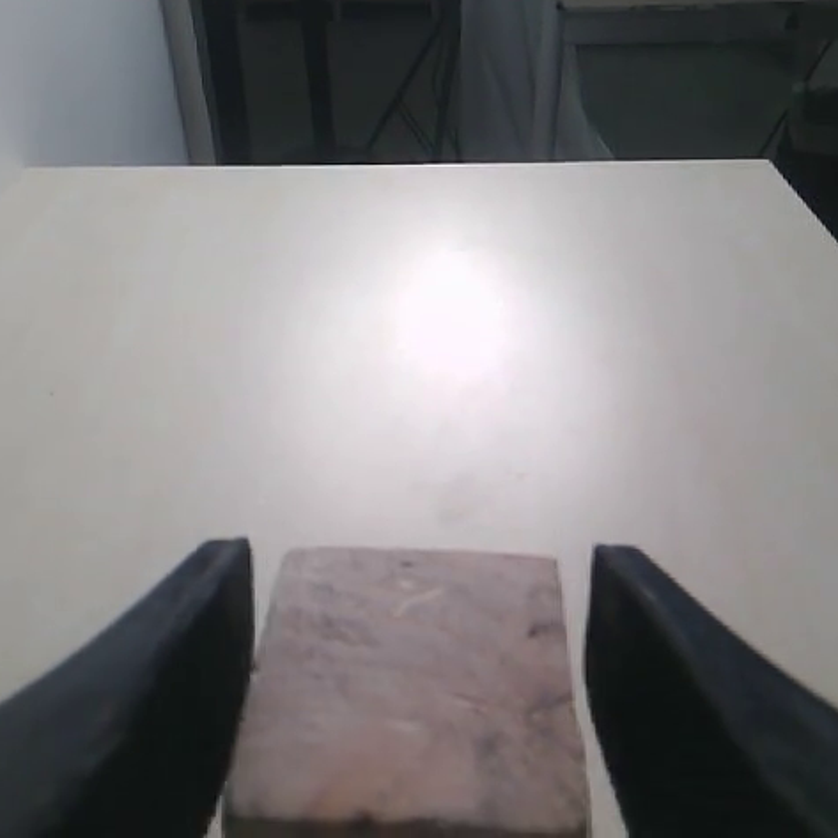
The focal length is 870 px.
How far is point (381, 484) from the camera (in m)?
0.464
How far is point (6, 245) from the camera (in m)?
0.692
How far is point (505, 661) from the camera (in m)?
0.103
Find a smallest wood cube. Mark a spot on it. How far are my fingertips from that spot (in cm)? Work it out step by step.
Where the fingertips would meet: pixel (432, 606), depth ≈ 12.0 cm
Smallest wood cube: pixel (417, 688), depth ≈ 10.0 cm
Forward = object depth - fingertip depth = 10.0 - 12.0 = -2.0 cm
Right of the fingertips ≈ -0.2 cm
Down from the fingertips ≈ 0.4 cm
Straight-line distance = √(forward² + right² + down²) = √((-2.0)² + (-0.2)² + 0.4²) = 2.0 cm
